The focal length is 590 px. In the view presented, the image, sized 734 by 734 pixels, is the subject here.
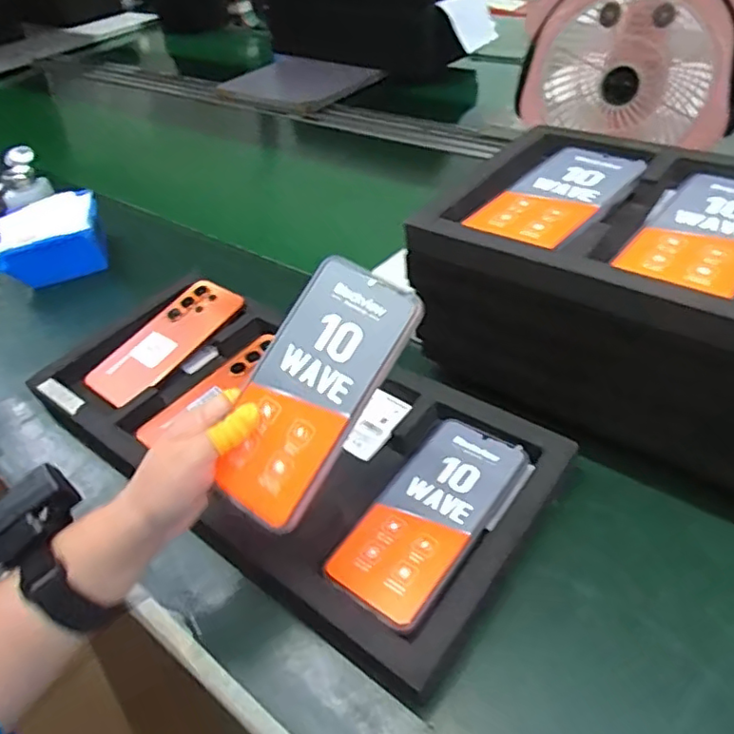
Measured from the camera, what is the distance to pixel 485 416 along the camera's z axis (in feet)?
1.637

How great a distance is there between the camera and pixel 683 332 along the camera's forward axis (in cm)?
35.1

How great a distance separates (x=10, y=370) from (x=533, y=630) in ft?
1.985

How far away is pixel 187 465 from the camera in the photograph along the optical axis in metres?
0.362

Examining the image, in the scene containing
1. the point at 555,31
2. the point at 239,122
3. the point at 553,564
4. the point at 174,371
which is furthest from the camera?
the point at 239,122

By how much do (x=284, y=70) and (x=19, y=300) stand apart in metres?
0.924

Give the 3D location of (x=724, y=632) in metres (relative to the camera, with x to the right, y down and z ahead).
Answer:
(0.227, 0.169, 0.375)

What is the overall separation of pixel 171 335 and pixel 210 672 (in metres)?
0.348

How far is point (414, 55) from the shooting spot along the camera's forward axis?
1282 mm

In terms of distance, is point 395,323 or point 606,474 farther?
point 606,474

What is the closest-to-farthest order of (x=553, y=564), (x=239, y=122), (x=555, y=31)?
(x=553, y=564), (x=555, y=31), (x=239, y=122)

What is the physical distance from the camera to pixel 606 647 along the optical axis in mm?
380

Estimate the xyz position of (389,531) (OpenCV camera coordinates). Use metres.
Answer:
(0.017, 0.122, 0.436)

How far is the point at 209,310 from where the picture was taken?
0.641m

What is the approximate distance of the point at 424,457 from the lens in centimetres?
48.2

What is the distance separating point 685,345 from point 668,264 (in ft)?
0.200

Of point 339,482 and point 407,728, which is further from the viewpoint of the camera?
point 339,482

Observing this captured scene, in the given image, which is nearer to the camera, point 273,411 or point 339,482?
point 273,411

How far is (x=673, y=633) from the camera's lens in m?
0.381

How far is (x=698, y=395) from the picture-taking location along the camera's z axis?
0.400 m

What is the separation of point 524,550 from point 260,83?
52.12 inches

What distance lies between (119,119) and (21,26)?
81.4 cm

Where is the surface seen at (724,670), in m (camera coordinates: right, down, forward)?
(0.218, 0.185, 0.358)
